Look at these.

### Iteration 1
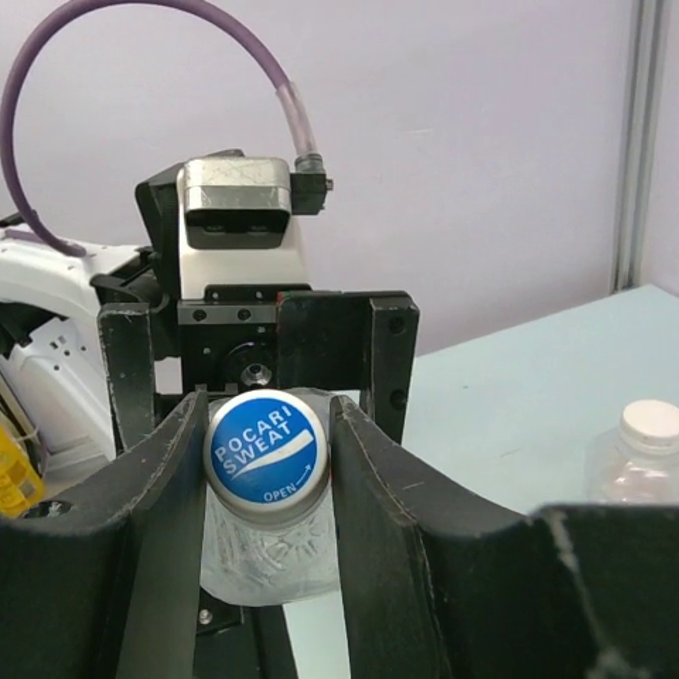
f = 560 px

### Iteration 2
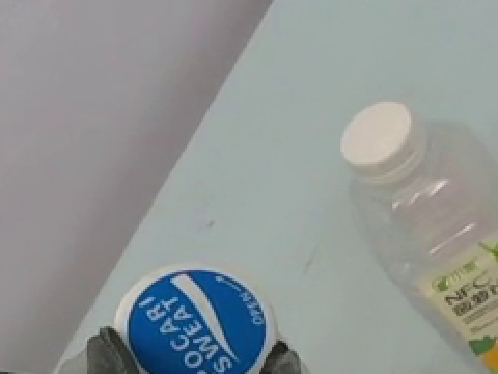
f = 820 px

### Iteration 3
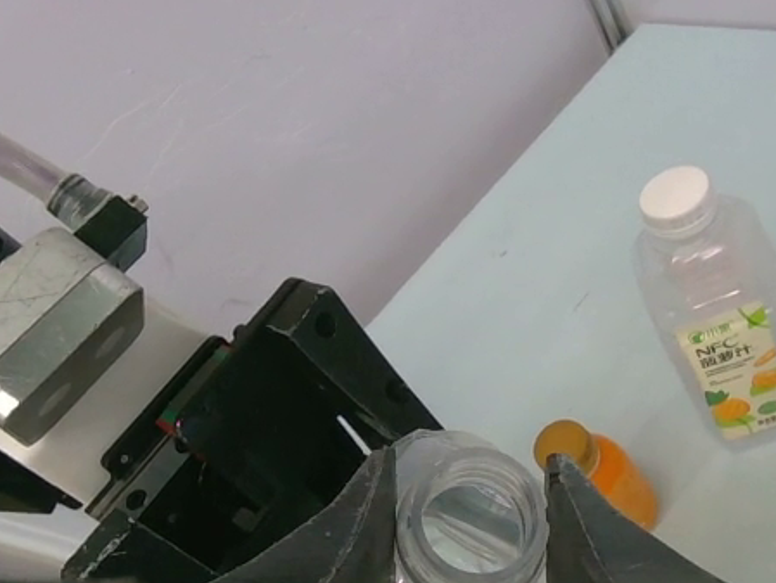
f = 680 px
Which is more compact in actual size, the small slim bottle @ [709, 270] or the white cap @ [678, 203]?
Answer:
the white cap
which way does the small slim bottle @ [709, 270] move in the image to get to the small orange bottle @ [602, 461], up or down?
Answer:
down
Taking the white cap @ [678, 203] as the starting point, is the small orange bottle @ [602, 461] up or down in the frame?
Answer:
down
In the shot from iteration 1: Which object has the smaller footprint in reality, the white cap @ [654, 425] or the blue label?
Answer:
the blue label
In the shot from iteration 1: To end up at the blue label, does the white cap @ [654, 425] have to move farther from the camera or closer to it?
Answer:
closer
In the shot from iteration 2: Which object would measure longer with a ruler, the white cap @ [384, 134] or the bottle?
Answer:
the bottle
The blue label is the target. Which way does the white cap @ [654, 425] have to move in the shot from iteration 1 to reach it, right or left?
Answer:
left
